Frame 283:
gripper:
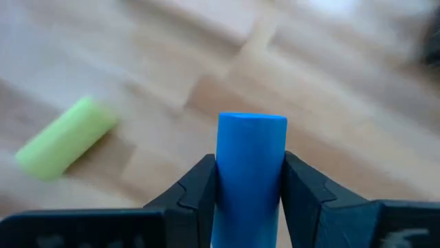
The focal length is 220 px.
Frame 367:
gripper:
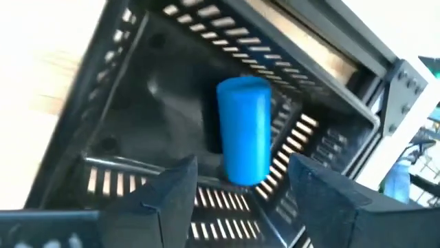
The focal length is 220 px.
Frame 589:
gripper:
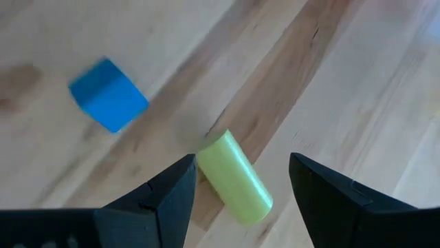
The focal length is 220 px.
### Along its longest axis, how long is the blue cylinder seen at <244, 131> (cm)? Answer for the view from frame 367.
7.1 centimeters.

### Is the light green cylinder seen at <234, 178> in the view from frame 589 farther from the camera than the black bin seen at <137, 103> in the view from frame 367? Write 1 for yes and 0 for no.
1

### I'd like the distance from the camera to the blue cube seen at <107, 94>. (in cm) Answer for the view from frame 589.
12.7 centimeters.

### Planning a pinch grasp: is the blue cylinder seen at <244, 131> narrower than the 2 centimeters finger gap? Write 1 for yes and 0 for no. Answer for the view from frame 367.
0

